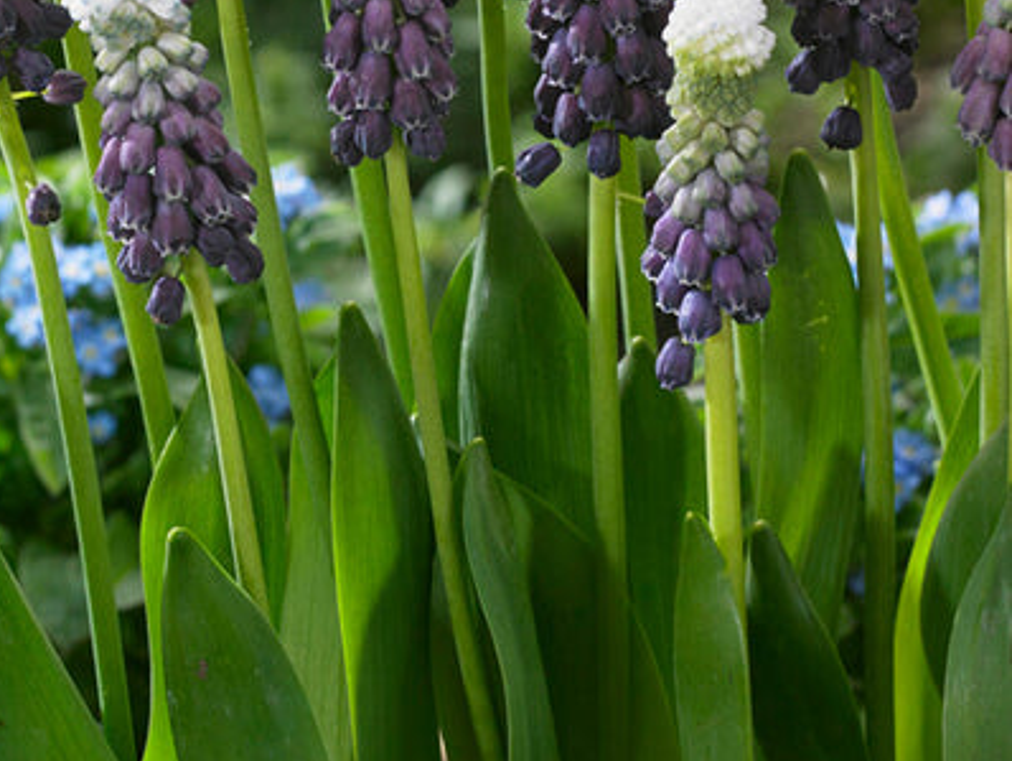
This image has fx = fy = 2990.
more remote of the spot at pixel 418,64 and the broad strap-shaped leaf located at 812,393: The broad strap-shaped leaf located at 812,393.
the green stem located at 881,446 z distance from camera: 42.2 cm.
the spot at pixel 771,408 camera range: 44.2 cm.
